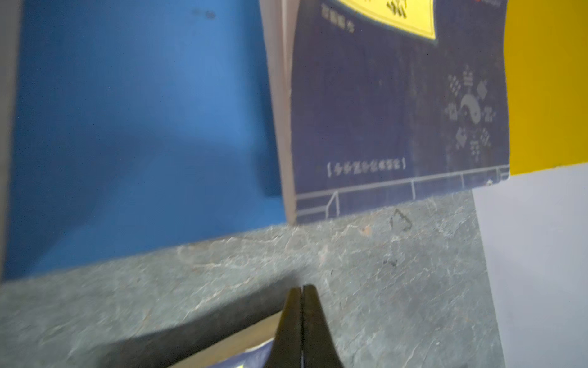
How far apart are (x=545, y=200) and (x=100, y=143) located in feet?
1.95

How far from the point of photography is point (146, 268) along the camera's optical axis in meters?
0.19

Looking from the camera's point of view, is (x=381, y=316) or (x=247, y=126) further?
(x=381, y=316)

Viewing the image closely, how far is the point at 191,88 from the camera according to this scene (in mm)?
86

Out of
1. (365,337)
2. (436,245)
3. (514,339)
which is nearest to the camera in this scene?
(365,337)

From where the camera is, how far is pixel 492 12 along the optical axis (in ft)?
0.50

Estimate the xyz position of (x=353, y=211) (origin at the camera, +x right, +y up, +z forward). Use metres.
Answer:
(0.025, -0.011, 0.088)

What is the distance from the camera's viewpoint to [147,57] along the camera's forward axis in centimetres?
8.1

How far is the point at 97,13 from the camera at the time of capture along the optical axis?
0.08m

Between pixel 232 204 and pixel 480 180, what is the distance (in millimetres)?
158

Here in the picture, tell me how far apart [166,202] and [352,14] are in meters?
0.11

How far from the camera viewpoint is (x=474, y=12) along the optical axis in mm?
146

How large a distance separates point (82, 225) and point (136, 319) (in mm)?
159

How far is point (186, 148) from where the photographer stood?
82 millimetres

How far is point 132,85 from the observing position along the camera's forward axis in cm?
7.8

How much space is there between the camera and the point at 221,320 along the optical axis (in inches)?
7.99

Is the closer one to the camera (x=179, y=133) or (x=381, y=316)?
(x=179, y=133)

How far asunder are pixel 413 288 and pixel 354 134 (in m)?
0.32

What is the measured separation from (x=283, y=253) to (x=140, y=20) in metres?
0.21

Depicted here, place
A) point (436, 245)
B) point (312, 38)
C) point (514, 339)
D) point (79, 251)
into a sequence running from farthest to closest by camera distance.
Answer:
point (514, 339) → point (436, 245) → point (312, 38) → point (79, 251)

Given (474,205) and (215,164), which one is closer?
(215,164)

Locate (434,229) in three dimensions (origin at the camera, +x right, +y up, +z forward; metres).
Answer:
(0.246, -0.074, 0.361)

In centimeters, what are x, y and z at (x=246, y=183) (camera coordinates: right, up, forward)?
(-2.0, 0.0, 9.0)
